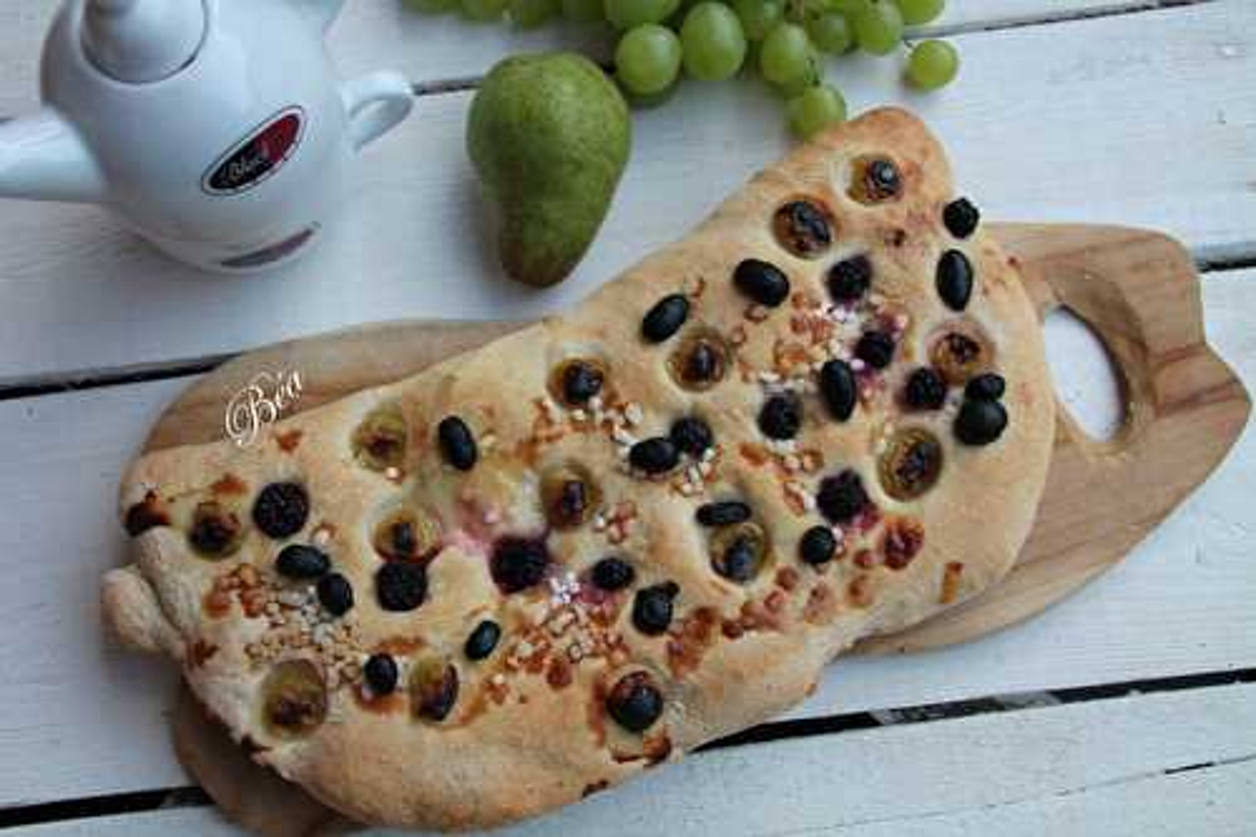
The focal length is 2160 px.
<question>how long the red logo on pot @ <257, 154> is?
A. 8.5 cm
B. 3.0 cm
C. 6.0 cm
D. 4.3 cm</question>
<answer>D</answer>
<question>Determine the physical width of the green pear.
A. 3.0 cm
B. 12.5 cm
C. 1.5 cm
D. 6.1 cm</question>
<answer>D</answer>
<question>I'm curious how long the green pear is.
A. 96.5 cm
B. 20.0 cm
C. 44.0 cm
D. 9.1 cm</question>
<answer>D</answer>
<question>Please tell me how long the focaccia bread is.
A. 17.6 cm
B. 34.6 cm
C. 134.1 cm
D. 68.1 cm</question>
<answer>B</answer>
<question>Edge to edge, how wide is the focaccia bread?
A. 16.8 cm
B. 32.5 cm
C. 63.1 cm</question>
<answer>A</answer>
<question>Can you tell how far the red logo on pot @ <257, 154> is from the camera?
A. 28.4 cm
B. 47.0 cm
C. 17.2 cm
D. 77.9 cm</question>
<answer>D</answer>
